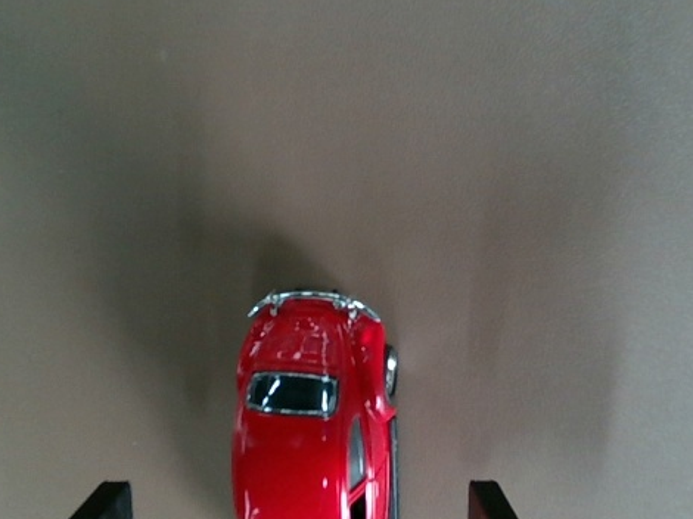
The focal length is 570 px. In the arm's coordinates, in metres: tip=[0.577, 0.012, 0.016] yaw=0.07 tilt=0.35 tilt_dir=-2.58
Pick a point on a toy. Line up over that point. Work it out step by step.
Toy: at (314, 476)
Going straight down, the gripper lands at: (301, 492)
Offset right in the picture ≈ 0.009 m
Offset up in the picture ≈ 0.014 m
Picture right, in the arm's axes = (cos(yaw), sin(yaw)) = (cos(0.07), sin(0.07)) = (0.998, 0.070)
Picture up, in the arm's axes = (-sin(yaw), cos(yaw)) = (-0.070, 0.998)
Move = offset right × picture right + offset up × picture up = 0.009 × (0.998, 0.070) + 0.014 × (-0.070, 0.998) = (0.008, 0.015) m
Target = tip + move = (0.577, 0.012) + (0.008, 0.015) = (0.585, 0.027) m
Distance to move = √(0.008² + 0.015²) = 0.017 m
Lined up to begin with (within 0.02 m)? 0.017 < 0.02, so yes
